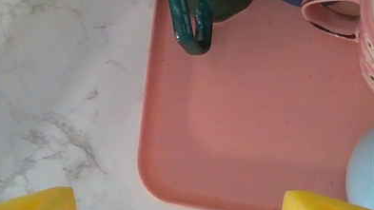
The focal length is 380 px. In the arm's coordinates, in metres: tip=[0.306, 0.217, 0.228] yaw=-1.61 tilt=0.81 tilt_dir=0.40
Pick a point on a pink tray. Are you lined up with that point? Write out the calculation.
Pink tray: at (253, 136)
Where the gripper would land if it went straight down: (295, 184)
Gap right in the picture ≈ -0.029 m
Gap up in the picture ≈ 0.037 m
Picture right, in the arm's axes = (cos(yaw), sin(yaw)) = (cos(-1.61), sin(-1.61)) = (-0.039, -0.999)
Picture up, in the arm's axes = (-sin(yaw), cos(yaw)) = (0.999, -0.039)
Move = gap right * picture right + gap up * picture up = -0.029 * (-0.039, -0.999) + 0.037 * (0.999, -0.039) = (0.038, 0.028) m
Goal = tip + move = (0.306, 0.217) + (0.038, 0.028) = (0.344, 0.245) m
Distance to move = sqrt(0.038^2 + 0.028^2) = 0.047 m
Lined up (within 0.02 m)? 0.047 >= 0.02, so no
